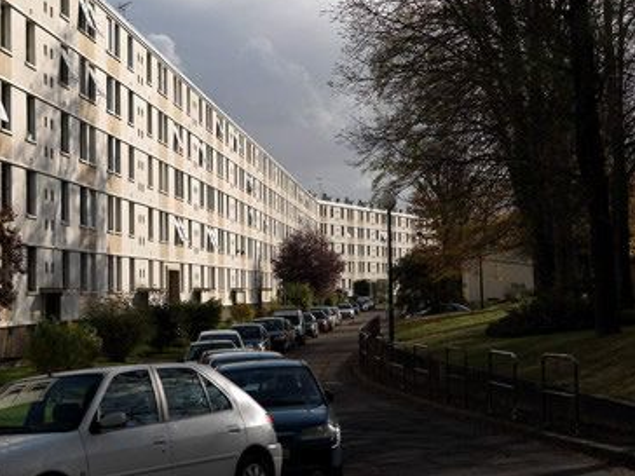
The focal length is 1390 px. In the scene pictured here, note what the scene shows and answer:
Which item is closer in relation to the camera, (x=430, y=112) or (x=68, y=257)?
(x=430, y=112)

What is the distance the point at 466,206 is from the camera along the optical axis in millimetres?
33902

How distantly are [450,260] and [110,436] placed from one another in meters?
32.7

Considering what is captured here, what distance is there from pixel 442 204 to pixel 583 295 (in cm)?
609

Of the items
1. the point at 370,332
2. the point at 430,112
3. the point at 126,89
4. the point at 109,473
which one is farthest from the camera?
the point at 126,89

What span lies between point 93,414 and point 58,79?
42609 mm

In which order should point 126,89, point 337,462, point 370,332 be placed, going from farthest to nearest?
point 126,89
point 370,332
point 337,462

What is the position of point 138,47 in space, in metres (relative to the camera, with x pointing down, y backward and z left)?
(-9.53, -69.40, 8.98)

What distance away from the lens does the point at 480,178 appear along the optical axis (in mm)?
33054

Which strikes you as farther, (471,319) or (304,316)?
(304,316)

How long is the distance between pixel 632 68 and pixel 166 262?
42.1 metres

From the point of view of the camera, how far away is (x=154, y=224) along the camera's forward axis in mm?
71212

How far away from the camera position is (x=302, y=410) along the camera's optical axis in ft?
52.2

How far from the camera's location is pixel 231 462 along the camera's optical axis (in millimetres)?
12615

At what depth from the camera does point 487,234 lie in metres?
40.6

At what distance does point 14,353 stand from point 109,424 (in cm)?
3486

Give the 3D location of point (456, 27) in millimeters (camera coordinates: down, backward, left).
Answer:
(-4863, -32011, -3197)

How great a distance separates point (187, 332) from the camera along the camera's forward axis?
5283 cm

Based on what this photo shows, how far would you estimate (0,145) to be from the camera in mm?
45337

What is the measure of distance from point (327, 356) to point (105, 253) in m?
11.2

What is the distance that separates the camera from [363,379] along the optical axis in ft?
128

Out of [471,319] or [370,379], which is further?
[471,319]

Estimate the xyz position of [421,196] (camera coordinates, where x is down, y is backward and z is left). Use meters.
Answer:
(-1.13, -37.43, -2.78)
